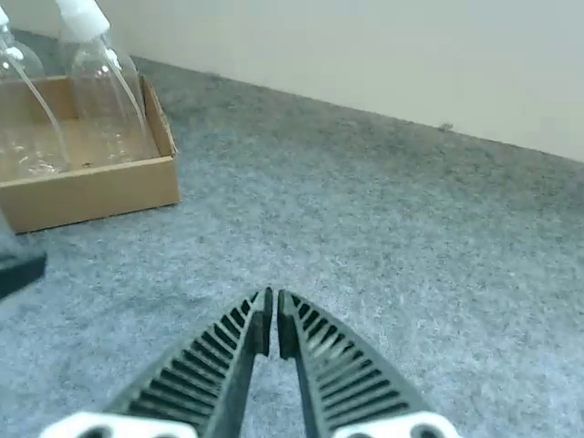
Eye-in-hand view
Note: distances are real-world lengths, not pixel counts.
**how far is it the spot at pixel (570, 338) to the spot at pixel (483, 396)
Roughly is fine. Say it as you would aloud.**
eight centimetres

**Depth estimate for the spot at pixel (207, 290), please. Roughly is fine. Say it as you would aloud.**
twenty-five centimetres

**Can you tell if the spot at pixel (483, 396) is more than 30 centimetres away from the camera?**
no

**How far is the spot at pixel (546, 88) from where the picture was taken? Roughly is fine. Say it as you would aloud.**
thirty-eight centimetres

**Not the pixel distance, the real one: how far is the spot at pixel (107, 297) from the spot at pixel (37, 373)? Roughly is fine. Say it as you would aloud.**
five centimetres

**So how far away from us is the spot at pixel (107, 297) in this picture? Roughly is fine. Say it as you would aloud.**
twenty-four centimetres

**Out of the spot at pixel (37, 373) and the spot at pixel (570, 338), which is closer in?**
the spot at pixel (37, 373)

